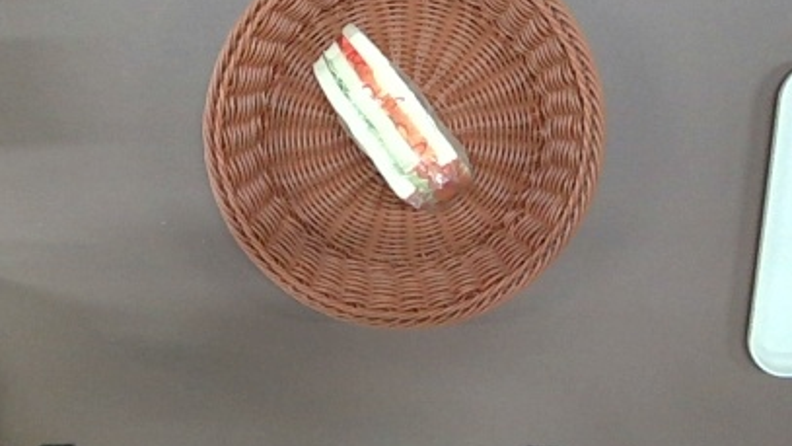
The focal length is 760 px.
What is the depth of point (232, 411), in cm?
66.0
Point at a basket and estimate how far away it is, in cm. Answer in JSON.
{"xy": [298, 254], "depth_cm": 59.9}
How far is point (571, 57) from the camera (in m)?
0.535
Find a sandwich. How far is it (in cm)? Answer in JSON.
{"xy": [388, 117], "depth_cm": 50.5}
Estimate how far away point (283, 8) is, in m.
0.547
